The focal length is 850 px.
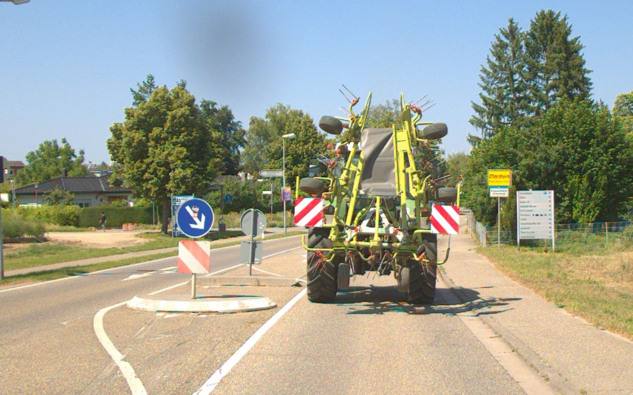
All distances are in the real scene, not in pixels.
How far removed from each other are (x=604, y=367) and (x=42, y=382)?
5463mm

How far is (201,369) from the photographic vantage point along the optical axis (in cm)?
870

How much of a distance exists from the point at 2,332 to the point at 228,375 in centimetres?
457

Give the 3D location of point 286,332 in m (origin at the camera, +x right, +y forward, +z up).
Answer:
(-0.41, 11.55, -1.74)

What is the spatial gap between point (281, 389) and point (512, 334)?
174 inches

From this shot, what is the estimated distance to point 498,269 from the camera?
2343 centimetres

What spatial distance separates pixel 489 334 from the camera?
1129 cm

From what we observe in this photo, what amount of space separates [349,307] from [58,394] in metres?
7.62

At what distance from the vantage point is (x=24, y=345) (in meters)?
10.4

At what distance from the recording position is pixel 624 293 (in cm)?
1531

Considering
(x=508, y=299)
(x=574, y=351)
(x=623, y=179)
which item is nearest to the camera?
(x=574, y=351)

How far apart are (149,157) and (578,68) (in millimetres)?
41338

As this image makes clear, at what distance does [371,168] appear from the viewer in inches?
497

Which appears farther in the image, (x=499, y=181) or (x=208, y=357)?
(x=499, y=181)

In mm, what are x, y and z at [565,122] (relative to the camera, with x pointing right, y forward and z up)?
(11362, 38282, 3291)

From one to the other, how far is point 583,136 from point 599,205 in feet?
10.3

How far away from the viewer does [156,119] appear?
2358 inches

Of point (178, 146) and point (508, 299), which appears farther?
point (178, 146)

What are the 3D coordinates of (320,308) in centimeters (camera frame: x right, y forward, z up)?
(8, 1449, -180)

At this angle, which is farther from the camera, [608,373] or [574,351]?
[574,351]

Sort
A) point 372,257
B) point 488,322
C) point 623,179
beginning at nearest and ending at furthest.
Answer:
1. point 488,322
2. point 372,257
3. point 623,179

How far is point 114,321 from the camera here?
13.1 metres

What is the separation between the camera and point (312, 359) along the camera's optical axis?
30.7ft
